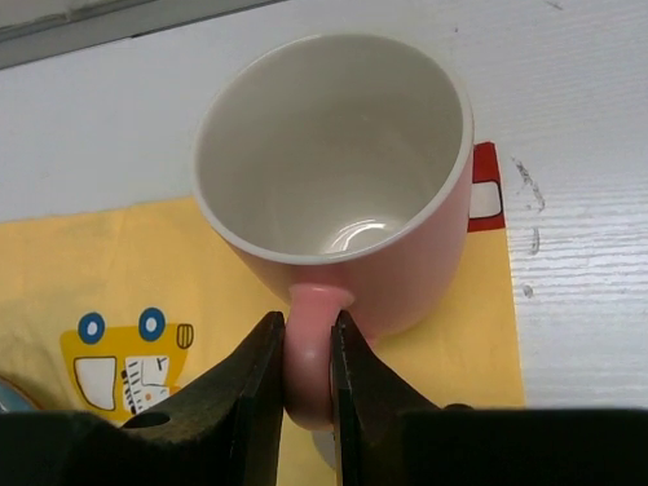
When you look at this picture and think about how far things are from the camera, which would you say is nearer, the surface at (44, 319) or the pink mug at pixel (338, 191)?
The pink mug at pixel (338, 191).

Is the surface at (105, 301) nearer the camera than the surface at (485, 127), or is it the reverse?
The surface at (485, 127).

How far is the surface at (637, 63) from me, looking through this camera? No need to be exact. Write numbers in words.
Twenty-two centimetres.

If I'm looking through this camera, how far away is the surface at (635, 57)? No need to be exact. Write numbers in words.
Twenty-two centimetres.

